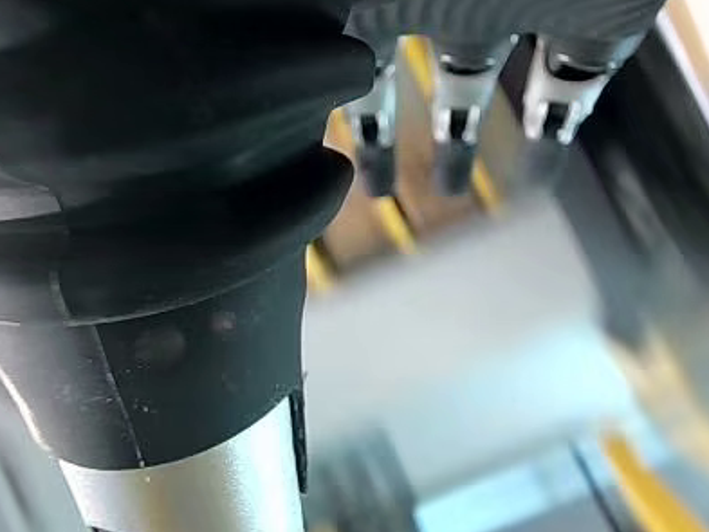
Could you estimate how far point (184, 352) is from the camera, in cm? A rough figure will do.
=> Around 7 centimeters
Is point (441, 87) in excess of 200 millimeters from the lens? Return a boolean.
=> False
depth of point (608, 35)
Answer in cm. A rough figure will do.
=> Around 11 centimeters
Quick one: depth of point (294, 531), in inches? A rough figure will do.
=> Around 4 inches
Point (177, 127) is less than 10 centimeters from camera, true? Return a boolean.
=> True
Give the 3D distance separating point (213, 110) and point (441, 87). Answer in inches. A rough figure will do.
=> Around 4 inches
